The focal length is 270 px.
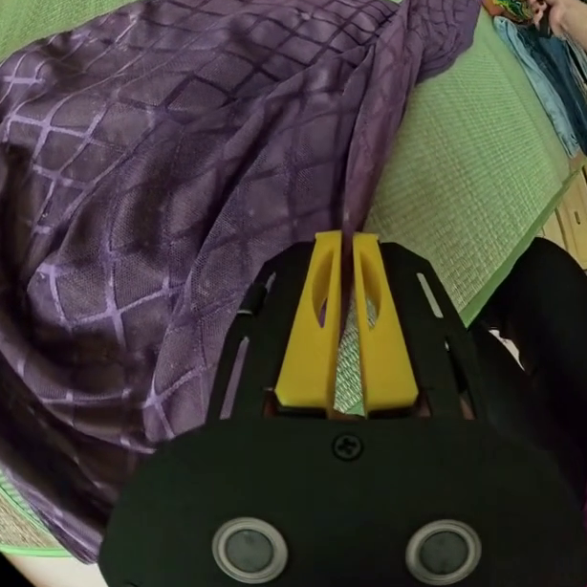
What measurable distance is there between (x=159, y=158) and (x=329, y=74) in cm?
21.7

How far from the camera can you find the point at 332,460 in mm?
52

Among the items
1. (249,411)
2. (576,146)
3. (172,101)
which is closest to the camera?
(249,411)

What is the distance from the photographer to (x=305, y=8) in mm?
241

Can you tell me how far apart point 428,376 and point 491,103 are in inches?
24.73

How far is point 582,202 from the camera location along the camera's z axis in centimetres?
111.4

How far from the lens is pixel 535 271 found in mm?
384

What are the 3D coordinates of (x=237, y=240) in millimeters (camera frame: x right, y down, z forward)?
(-48, -43, 224)

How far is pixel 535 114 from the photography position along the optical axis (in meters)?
0.429

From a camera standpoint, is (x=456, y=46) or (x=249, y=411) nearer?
(x=249, y=411)

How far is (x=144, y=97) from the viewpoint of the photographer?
206 mm

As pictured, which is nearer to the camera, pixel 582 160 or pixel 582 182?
pixel 582 160

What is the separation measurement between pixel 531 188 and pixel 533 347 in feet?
1.113

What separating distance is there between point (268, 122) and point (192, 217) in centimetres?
11.7

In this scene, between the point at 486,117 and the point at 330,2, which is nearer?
the point at 330,2

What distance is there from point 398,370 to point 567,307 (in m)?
0.534

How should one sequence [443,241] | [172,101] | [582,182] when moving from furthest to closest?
[582,182]
[443,241]
[172,101]

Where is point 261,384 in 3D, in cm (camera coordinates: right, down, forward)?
(-0.9, 2.5, 7.2)

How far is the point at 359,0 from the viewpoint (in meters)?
0.265

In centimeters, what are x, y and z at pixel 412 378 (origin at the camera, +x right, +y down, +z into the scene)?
(3.1, 2.4, 6.7)

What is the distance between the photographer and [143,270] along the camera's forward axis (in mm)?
212

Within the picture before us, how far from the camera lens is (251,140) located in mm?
223

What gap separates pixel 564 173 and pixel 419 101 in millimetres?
633
